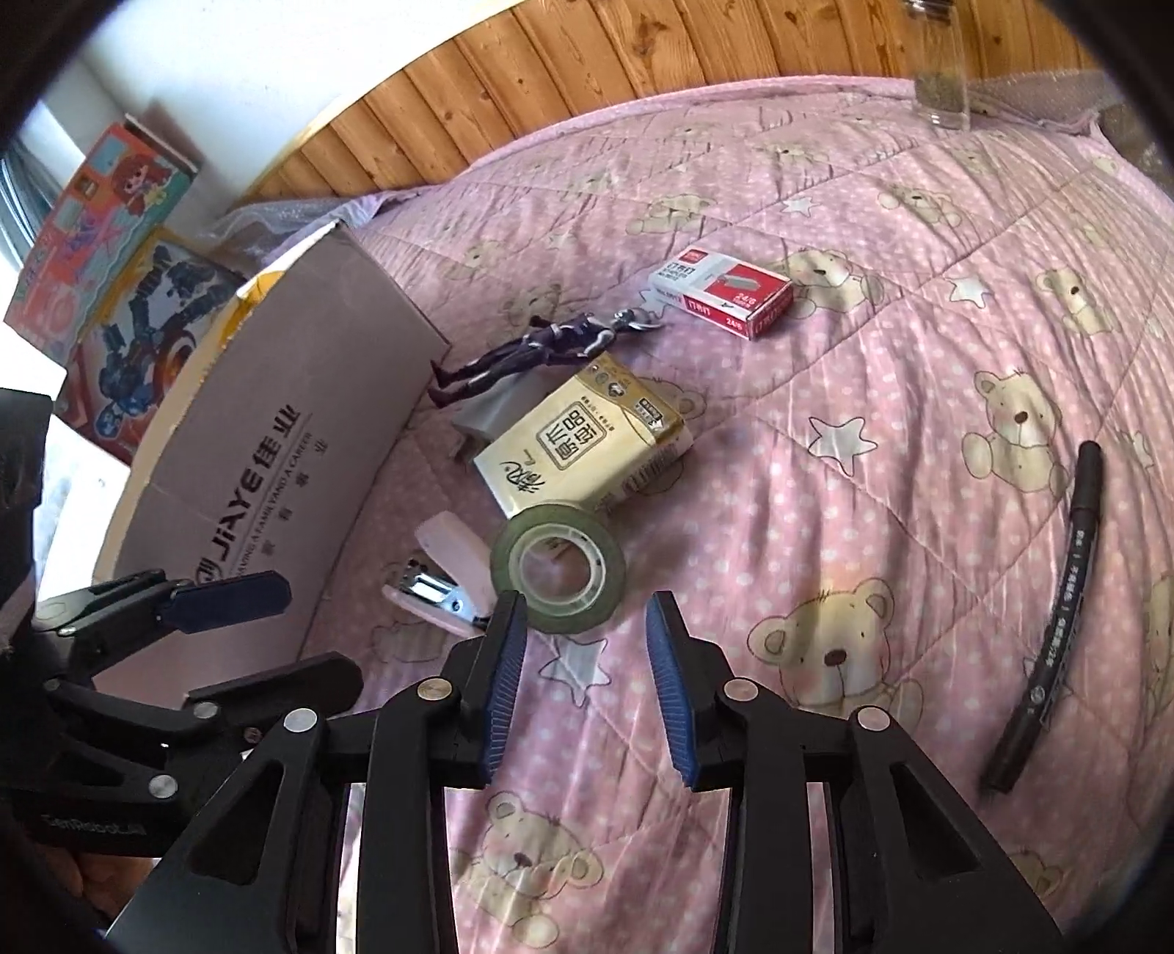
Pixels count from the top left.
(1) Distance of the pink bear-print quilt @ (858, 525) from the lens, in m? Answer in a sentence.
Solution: The depth is 0.135 m.
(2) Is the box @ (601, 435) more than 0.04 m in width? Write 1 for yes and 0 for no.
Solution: 1
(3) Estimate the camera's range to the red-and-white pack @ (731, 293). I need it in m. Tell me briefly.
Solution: About 0.188 m from the camera.
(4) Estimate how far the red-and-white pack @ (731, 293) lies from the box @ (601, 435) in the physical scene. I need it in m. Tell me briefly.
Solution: Looks like 0.096 m.
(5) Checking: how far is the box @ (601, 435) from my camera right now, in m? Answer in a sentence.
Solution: It's roughly 0.167 m from the lens.
